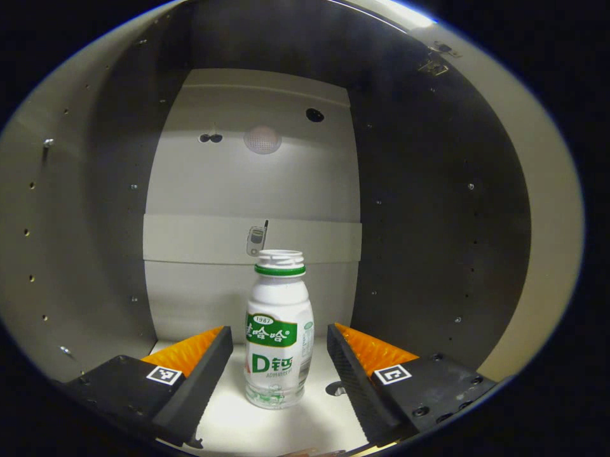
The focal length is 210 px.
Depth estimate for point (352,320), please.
13.9 inches
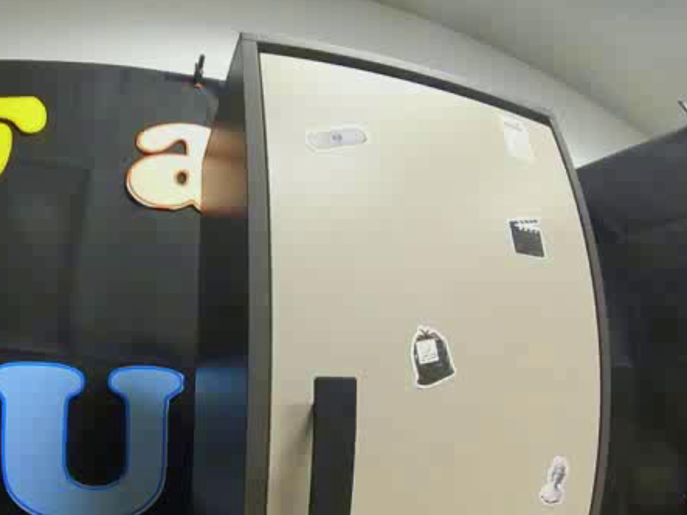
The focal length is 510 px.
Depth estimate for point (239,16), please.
51.3 inches
